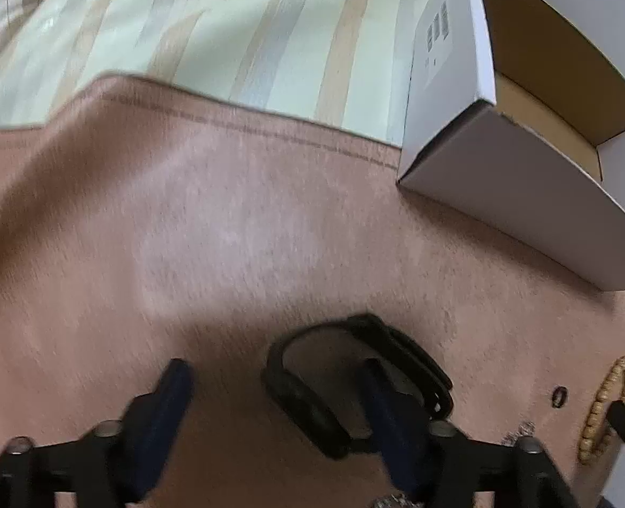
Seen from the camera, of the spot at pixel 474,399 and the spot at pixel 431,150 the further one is the spot at pixel 474,399.
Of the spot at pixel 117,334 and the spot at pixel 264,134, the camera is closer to the spot at pixel 117,334.
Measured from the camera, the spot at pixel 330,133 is 139 millimetres away.
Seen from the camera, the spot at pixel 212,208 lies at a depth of 125 millimetres.
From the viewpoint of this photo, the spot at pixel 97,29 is 126 millimetres away.
